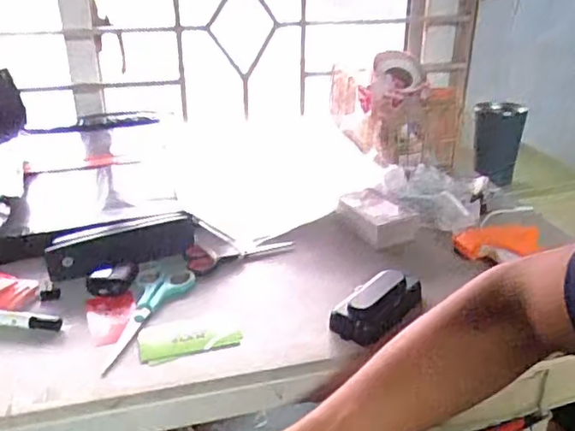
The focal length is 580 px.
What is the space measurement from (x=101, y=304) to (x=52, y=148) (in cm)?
44.0

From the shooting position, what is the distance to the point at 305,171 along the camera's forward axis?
132.5cm

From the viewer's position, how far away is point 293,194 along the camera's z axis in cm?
136.6

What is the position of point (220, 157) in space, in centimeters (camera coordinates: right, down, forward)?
(-13.9, -12.0, 120.2)

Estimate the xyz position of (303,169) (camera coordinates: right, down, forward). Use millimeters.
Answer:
(36, -104, 1318)

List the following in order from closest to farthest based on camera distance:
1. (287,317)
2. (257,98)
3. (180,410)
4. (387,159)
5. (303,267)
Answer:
1. (180,410)
2. (287,317)
3. (303,267)
4. (387,159)
5. (257,98)

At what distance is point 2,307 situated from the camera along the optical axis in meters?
0.586

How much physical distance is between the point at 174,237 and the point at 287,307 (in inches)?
6.86

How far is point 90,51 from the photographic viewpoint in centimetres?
106.8

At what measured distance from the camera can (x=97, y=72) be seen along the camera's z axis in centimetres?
108.8

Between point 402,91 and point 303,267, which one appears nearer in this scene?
point 303,267

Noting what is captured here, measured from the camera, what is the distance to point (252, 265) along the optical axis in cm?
66.8

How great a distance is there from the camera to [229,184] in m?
1.286

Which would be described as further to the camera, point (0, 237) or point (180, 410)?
point (0, 237)

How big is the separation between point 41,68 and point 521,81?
98.2 centimetres

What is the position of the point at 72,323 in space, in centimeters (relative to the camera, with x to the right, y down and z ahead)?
(-21.1, 10.6, 56.9)

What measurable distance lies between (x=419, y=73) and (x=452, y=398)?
0.597 metres

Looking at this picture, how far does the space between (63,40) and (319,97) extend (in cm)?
49.0

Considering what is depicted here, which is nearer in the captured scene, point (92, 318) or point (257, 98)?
point (92, 318)

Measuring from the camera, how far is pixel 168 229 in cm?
67.9

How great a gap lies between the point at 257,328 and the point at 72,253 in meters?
0.237

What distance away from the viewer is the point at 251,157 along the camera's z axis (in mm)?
1252

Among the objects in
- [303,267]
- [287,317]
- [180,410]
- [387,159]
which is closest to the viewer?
[180,410]
